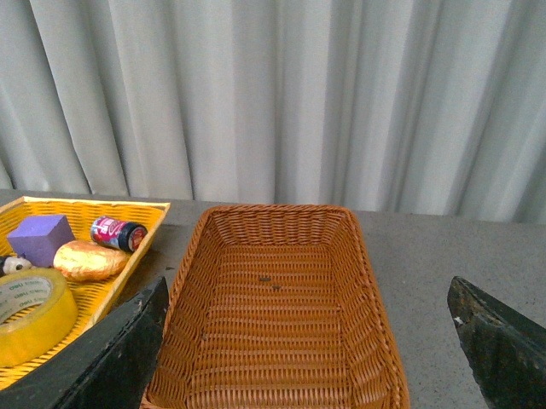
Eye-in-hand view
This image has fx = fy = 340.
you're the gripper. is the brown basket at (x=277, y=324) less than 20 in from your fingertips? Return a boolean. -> true
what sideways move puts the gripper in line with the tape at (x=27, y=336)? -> 28.2 cm to the left
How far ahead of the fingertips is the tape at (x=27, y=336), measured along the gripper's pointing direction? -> 17.5 cm
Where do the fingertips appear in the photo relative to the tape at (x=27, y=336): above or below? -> above
